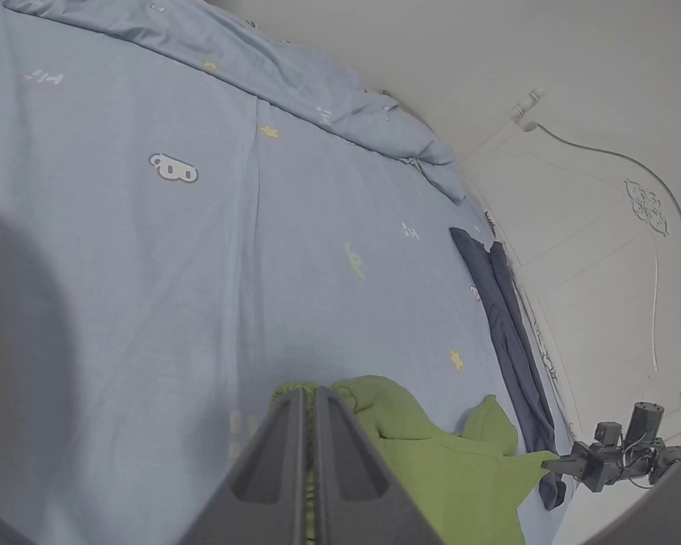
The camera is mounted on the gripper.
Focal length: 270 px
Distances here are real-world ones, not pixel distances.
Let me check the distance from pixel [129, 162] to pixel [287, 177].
About 196 millimetres.
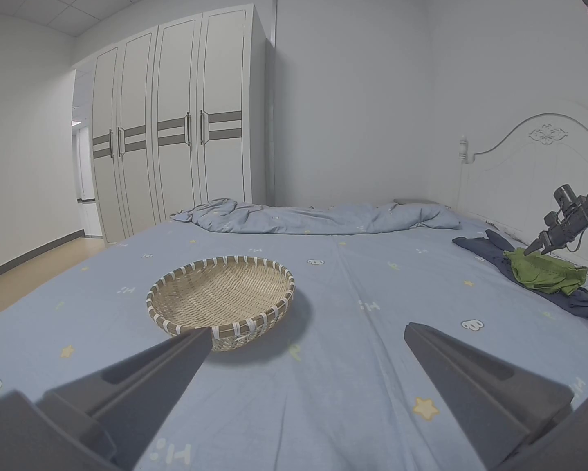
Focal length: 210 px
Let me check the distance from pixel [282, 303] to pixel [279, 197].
About 1672 millimetres.
